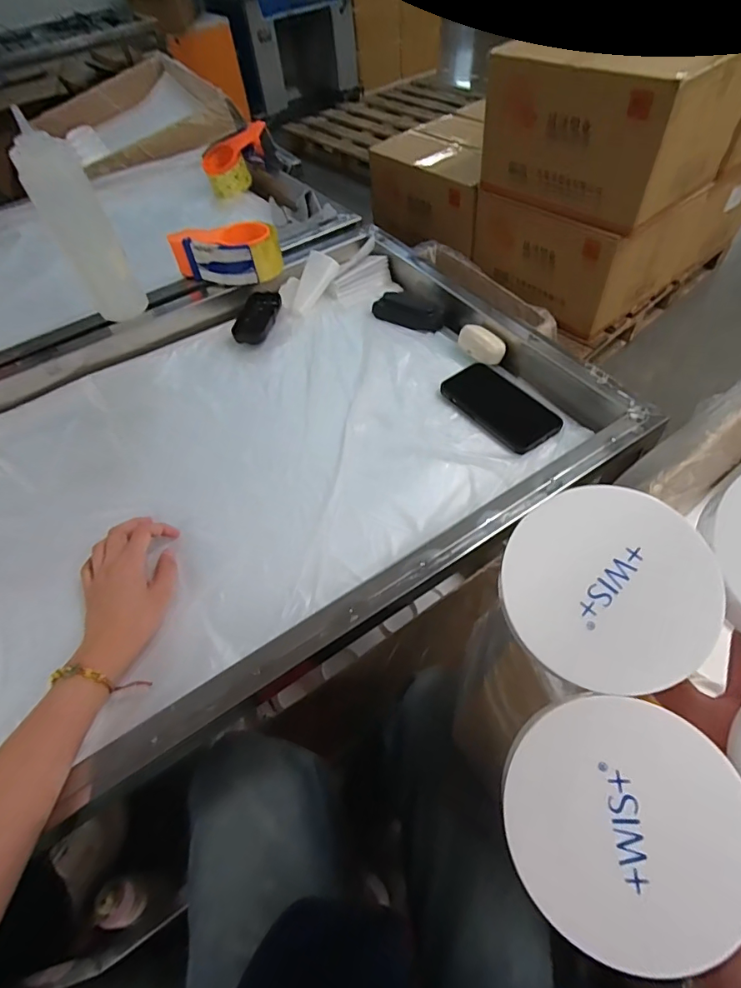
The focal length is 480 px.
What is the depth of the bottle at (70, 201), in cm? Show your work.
Endpoints: (17, 107), (126, 321)
Physical span ~ 33.3 cm
Apparent span = sqrt((126 - 17)**2 + (321 - 107)**2) = 240 px
Depth = focal length * physical span / apparent span = 480 * 33.3 / 240 = 66.6 cm
